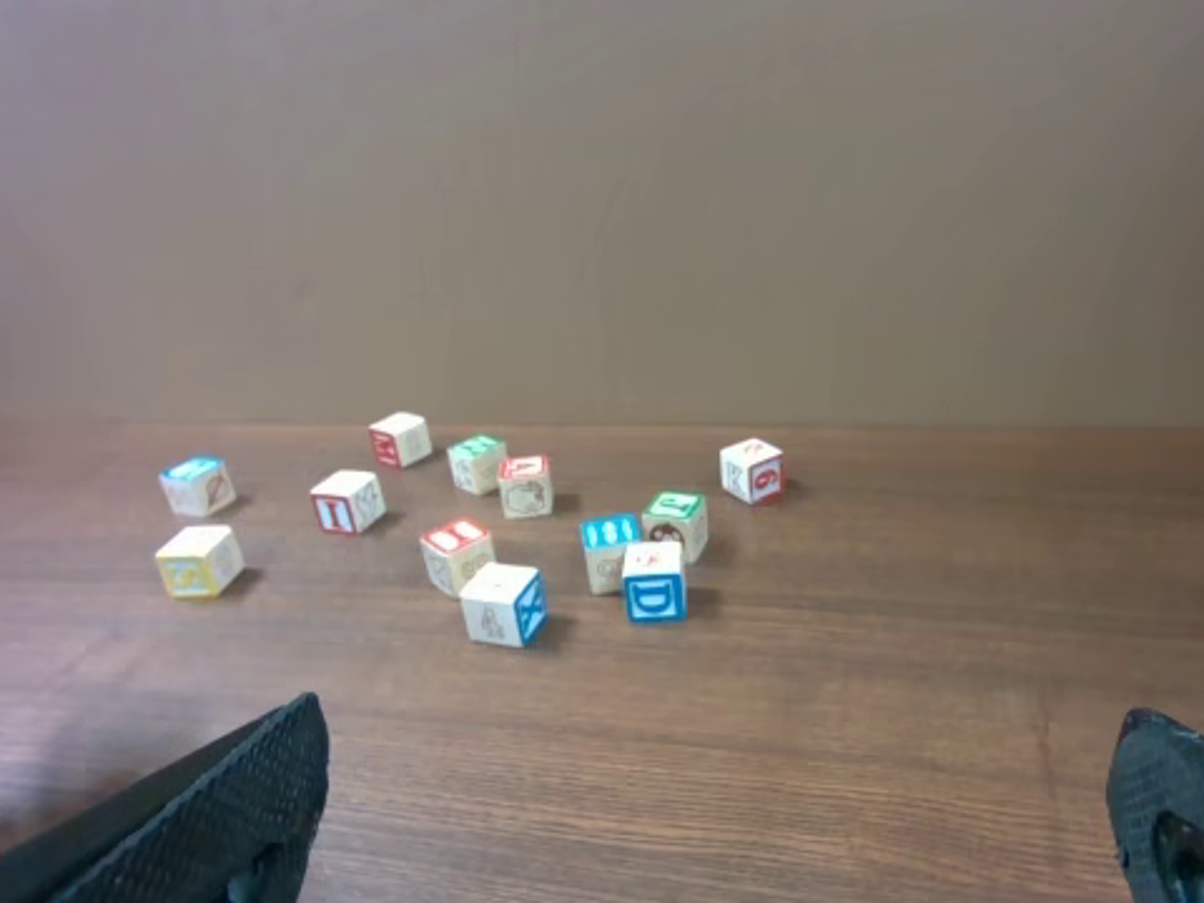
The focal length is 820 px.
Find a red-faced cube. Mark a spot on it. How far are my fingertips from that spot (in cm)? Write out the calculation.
Where the fingertips would meet: at (718, 747), depth ≈ 9.5 cm
Red-faced cube: at (753, 460), depth ≈ 51.2 cm
Forward = object depth - fingertip depth = 51.2 - 9.5 = 41.7 cm
Right of the fingertips ≈ 2.1 cm
Down from the fingertips ≈ -2.7 cm
Distance = sqrt(forward^2 + right^2 + down^2) = sqrt(41.7^2 + 2.1^2 + (-2.7)^2) = 41.8 cm
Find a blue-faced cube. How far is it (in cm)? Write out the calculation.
Position in the image: (502, 593)
Edge pixels: (462, 604), (545, 604)
Apparent span = 545 - 462 = 83 px
True span ≈ 4.0 cm
Depth = focal length * true span / apparent span = 820 * 4.0 / 83 = 39.5 cm
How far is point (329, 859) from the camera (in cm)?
29.9
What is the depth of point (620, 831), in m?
0.302
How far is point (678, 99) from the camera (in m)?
0.548
